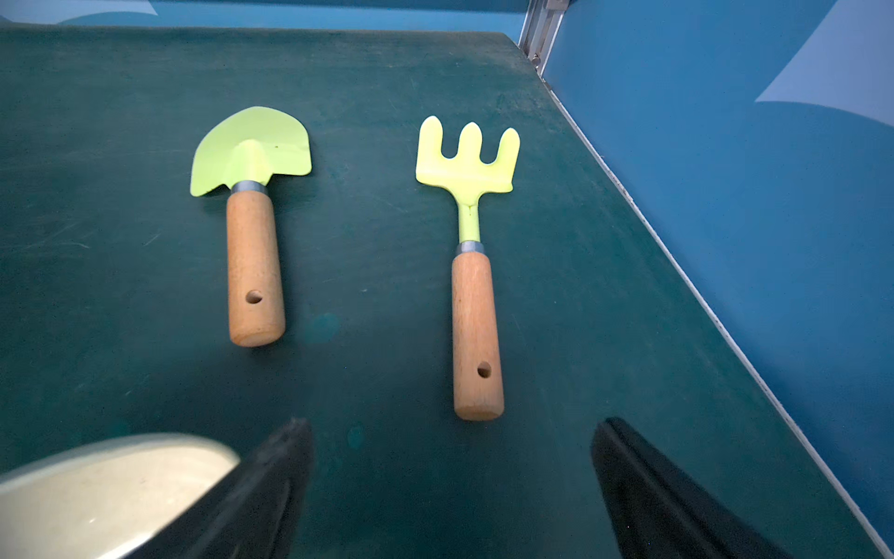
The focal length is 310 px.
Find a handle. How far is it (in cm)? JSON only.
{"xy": [256, 284], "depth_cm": 15.8}
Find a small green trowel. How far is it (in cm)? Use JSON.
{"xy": [256, 146], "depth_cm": 21.8}
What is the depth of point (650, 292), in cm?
22.3
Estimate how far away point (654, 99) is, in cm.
28.6
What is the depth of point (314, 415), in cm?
15.0
